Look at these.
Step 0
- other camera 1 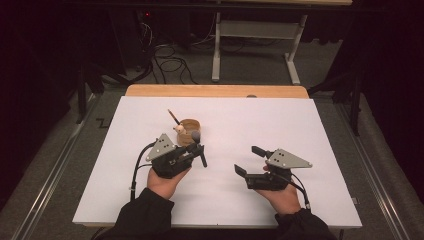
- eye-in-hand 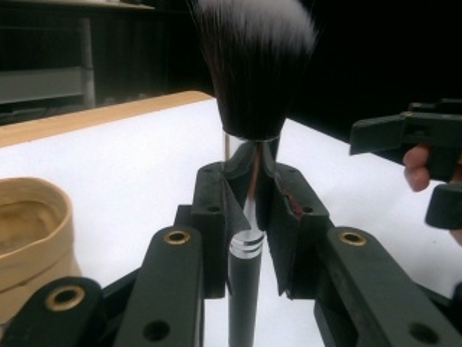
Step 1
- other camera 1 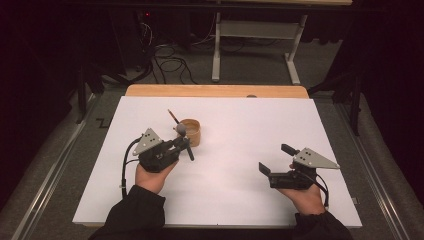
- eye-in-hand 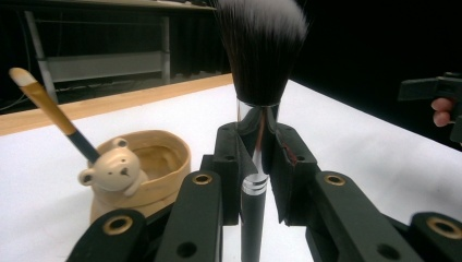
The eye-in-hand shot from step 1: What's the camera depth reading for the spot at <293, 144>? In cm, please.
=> 8.5 cm
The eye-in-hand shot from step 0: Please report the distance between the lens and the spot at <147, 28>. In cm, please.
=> 218.1 cm
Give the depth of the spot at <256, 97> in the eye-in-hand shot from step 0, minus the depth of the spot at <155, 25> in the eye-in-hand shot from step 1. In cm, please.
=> -157.8 cm
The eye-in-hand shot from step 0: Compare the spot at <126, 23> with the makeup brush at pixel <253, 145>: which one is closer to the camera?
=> The makeup brush at pixel <253, 145>
